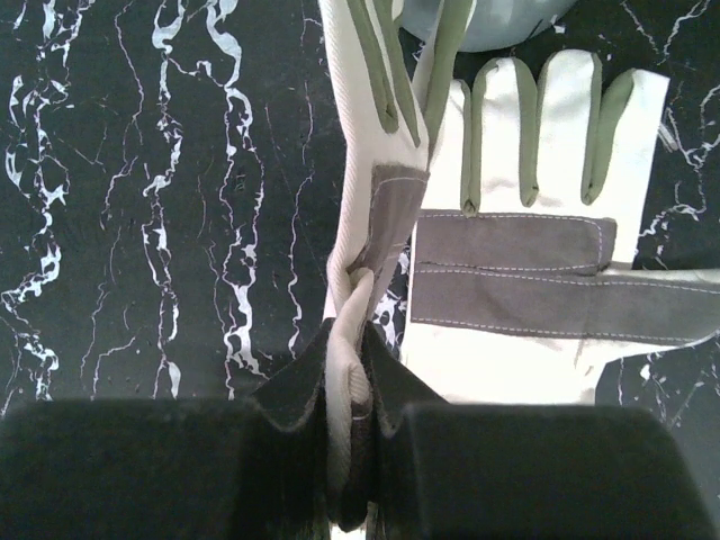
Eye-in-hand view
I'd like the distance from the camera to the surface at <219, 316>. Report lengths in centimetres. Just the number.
30.9
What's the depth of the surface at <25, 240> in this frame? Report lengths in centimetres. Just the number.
32.5
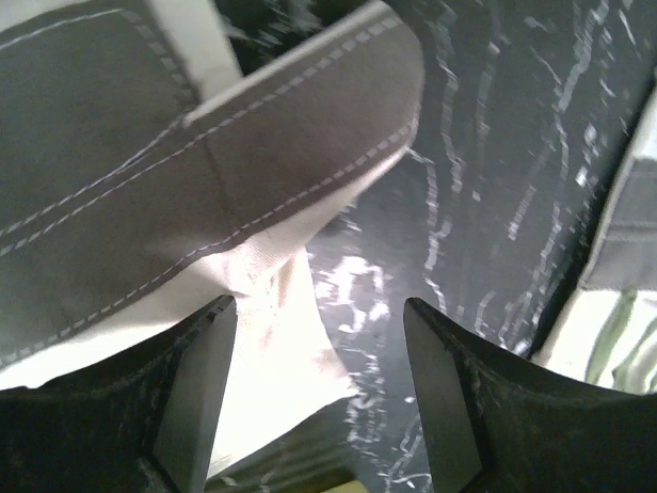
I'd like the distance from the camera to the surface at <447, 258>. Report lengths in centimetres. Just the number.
19.3
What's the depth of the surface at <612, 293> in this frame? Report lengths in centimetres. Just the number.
24.5
